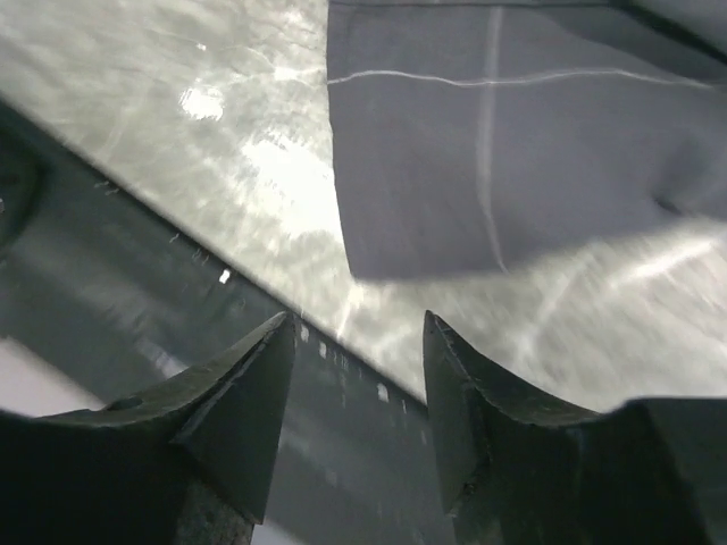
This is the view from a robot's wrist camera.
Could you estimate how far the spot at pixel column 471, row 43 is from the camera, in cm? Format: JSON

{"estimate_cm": 19.3}

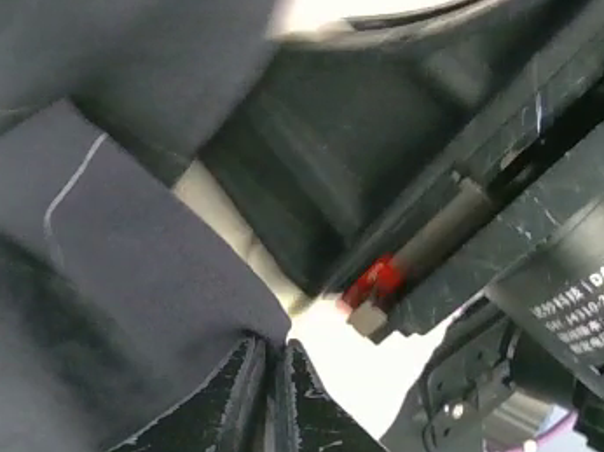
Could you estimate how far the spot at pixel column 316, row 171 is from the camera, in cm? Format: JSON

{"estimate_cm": 16.2}

